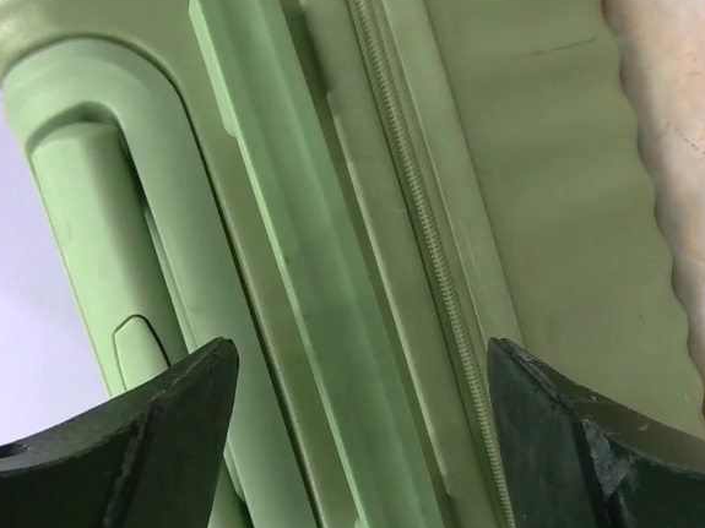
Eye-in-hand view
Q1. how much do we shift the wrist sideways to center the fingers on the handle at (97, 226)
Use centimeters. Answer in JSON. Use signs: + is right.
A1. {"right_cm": -8}

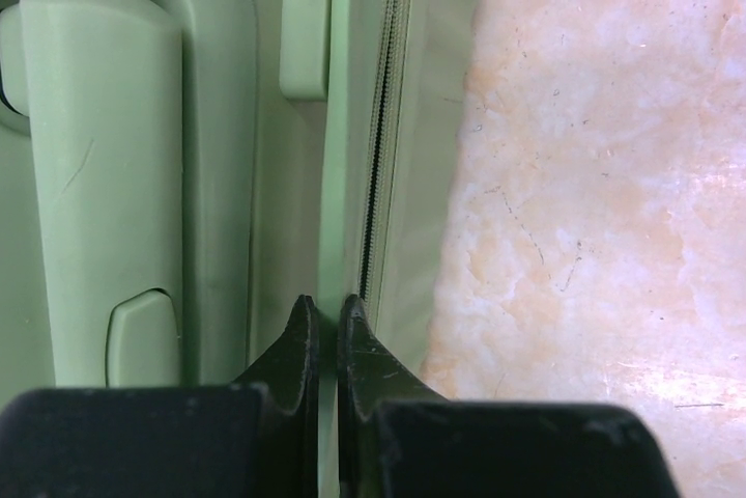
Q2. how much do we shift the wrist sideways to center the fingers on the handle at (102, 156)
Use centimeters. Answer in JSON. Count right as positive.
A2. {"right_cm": -5}

